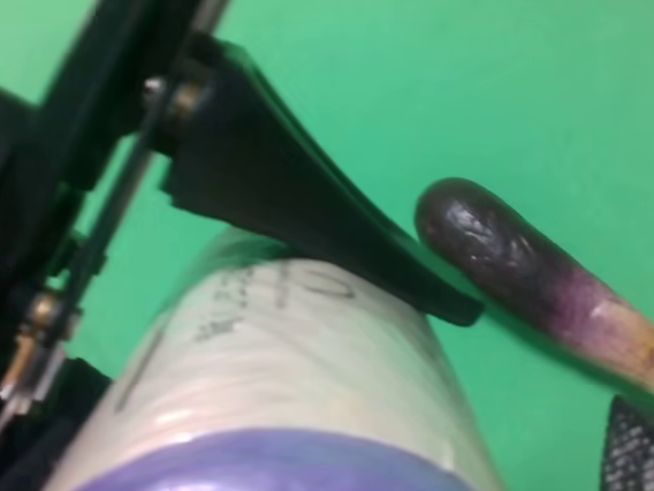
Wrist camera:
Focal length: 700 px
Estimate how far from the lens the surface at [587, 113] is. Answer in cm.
Roughly 36.8cm.

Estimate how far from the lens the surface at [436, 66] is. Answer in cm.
Roughly 40.1cm.

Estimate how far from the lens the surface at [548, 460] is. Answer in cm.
Roughly 34.7cm.

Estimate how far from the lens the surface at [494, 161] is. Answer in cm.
Roughly 38.1cm.

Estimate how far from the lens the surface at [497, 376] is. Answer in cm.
Roughly 36.1cm.

